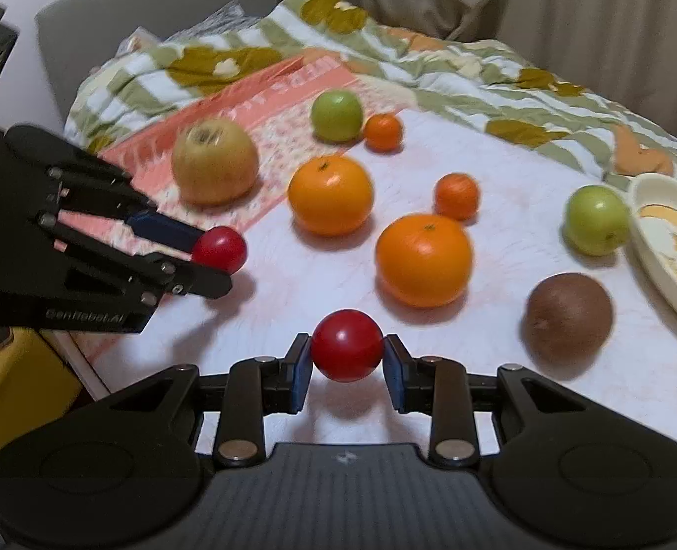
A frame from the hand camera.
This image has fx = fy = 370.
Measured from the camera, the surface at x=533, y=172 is 31 cm away.
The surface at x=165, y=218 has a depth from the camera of 19 cm.
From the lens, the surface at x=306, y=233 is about 26 cm away.
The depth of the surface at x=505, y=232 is 26 cm.
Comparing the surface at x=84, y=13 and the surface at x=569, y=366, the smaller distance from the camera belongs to the surface at x=569, y=366.
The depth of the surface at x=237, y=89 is 39 cm.
